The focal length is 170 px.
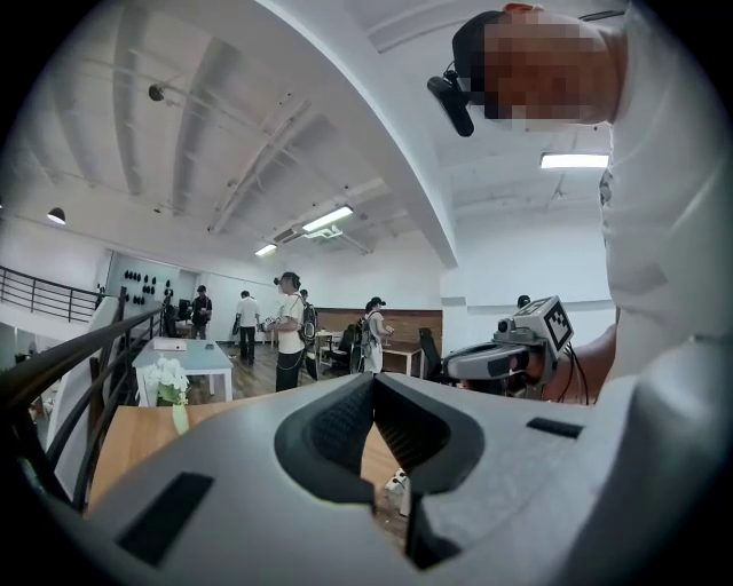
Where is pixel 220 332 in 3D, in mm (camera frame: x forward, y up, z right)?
(4231, -1274, -4519)

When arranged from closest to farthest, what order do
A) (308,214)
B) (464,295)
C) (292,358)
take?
(292,358), (464,295), (308,214)

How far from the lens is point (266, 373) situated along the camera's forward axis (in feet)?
9.396

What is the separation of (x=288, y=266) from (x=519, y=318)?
6.581m

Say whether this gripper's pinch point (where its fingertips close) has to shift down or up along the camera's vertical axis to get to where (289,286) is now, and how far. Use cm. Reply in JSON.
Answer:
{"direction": "up", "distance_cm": 9.8}

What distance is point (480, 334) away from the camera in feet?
8.598

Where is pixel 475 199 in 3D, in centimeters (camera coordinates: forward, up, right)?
(254.7, 159.6, 186.1)

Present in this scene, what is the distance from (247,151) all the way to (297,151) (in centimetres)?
87.4

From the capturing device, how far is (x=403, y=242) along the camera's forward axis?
368.5 centimetres

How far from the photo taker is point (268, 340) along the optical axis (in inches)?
208.34

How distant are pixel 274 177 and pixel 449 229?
300.3 cm

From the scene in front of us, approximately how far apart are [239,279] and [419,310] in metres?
5.507

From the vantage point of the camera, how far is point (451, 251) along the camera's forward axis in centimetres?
214.2

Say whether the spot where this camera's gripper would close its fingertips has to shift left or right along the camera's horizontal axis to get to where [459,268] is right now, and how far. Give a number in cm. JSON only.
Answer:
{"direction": "right", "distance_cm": 152.5}

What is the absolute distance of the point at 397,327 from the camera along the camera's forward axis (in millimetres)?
3534

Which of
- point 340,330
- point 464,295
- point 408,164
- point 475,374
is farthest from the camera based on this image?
point 340,330

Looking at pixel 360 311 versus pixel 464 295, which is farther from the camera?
pixel 360 311

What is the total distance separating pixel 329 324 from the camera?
453.1cm

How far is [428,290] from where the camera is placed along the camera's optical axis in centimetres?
328.7

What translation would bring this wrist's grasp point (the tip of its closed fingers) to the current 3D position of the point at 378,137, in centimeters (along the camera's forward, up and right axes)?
(62.7, 86.1, 4.0)

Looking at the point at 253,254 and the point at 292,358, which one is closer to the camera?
the point at 292,358

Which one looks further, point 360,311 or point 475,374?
point 360,311

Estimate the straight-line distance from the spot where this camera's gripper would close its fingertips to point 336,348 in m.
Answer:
4.017

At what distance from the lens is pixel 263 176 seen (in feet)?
8.061

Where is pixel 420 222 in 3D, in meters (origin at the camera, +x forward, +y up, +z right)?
(1.550, 0.650, 0.490)

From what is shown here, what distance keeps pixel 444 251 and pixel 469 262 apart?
105.3cm

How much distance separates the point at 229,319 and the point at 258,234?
9.182 ft
